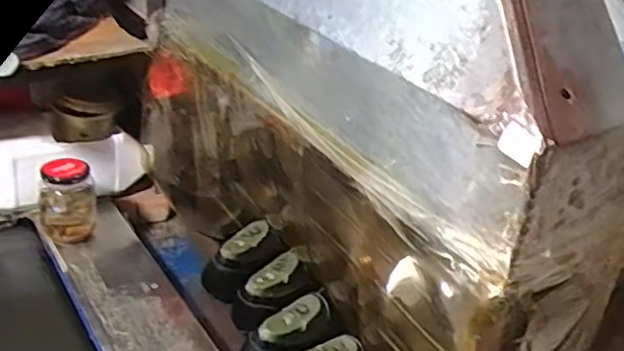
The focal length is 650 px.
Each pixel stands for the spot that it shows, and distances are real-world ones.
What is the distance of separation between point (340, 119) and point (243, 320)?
46.3cm

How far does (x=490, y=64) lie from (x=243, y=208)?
0.69 meters

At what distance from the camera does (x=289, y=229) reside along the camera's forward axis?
1.03m

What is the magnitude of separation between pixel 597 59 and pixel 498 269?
19.5cm

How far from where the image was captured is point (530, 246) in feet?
1.81

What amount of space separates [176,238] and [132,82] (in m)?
0.28

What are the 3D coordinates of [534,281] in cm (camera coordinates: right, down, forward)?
(19.9, 9.5, 58.2)

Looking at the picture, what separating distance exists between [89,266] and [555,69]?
2.372 feet

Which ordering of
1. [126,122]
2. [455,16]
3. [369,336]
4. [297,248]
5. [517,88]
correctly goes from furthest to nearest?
[126,122] > [297,248] > [369,336] > [455,16] > [517,88]

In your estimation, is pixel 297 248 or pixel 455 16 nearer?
pixel 455 16

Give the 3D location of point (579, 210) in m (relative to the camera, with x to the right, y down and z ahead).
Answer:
(0.236, 0.031, 0.574)

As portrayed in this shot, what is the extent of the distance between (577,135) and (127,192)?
2.737 feet

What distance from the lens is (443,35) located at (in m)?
0.57

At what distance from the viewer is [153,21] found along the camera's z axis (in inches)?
38.73

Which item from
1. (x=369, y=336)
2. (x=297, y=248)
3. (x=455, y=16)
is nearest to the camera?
(x=455, y=16)

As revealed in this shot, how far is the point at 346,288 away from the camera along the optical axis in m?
0.90

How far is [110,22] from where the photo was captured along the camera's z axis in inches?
40.92

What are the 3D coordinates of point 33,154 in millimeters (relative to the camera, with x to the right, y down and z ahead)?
(-441, -33, 1027)

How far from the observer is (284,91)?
789mm

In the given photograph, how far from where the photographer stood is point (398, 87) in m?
0.60

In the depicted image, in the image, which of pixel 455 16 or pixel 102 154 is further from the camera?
pixel 102 154

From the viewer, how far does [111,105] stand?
107.0cm

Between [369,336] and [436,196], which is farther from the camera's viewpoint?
[369,336]
